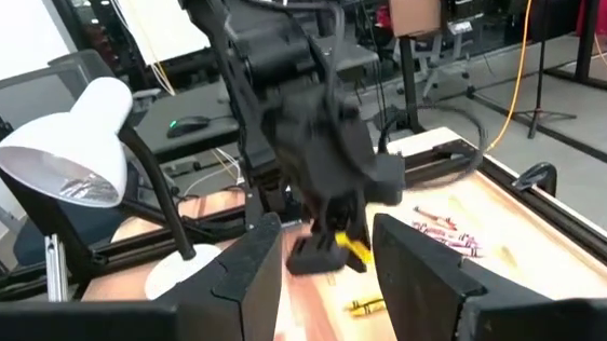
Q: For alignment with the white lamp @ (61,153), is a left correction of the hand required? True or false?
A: true
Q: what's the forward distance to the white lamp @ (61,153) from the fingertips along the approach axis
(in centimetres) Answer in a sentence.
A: The forward offset of the white lamp @ (61,153) from the gripper's fingertips along the approach axis is 22.1 cm.
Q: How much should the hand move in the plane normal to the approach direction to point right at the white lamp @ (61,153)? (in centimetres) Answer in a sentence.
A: Aligning the claw with the white lamp @ (61,153) in the tool frame takes 24.1 cm left and 4.9 cm down.
